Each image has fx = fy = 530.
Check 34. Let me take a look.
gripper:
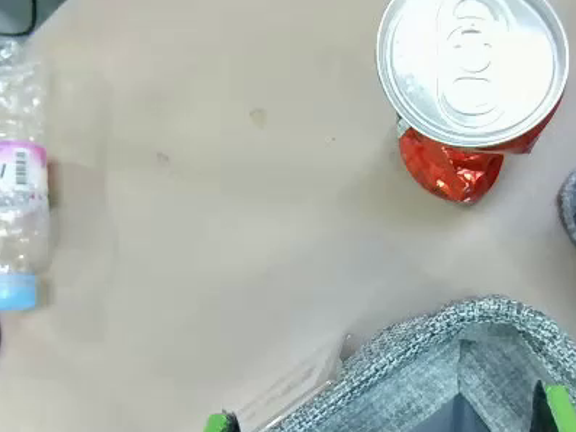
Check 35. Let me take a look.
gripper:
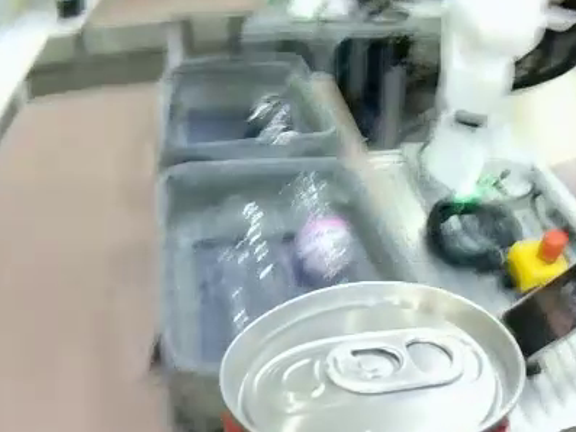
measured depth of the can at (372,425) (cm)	9
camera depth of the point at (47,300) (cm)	54
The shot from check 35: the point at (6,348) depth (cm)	48
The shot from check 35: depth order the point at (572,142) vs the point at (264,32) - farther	point at (264,32)
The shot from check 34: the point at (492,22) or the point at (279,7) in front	point at (492,22)
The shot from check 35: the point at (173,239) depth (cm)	56
